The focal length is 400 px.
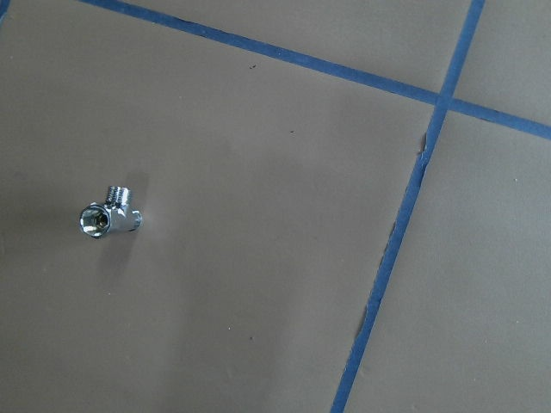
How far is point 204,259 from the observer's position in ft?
1.120

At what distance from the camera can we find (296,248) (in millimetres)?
333

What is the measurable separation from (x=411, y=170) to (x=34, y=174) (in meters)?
0.331

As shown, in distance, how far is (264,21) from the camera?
13.39 inches

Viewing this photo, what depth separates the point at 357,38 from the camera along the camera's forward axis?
332 mm

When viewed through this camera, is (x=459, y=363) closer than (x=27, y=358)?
Yes

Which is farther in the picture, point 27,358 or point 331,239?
point 27,358

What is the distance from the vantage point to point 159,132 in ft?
1.140

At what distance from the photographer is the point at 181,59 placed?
1.138 ft

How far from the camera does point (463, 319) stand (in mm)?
319

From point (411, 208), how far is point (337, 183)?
0.064 meters

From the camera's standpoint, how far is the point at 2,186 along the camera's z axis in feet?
1.186

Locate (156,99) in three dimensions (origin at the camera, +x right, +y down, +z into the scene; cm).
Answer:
(-10.5, -9.3, 34.8)

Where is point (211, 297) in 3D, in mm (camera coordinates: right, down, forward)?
(-56, 79, 340)

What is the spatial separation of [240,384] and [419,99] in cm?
28.0

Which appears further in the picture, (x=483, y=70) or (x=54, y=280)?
(x=54, y=280)

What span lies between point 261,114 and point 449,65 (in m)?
0.159

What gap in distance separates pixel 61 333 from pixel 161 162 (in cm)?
17.7

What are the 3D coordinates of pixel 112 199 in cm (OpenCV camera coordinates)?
(-12.9, -0.5, 31.4)

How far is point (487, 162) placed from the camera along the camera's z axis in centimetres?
32.0

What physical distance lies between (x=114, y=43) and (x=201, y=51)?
0.079 meters
